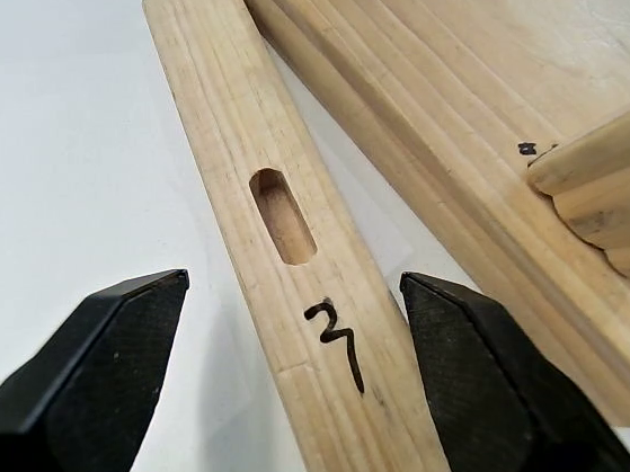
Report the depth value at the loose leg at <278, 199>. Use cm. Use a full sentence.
The camera is separated from the loose leg at <278, 199> by 11.5 cm.
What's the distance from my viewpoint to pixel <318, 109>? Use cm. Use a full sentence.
The scene depth at pixel <318, 109> is 15.0 cm.
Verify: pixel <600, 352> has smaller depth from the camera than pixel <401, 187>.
Yes.
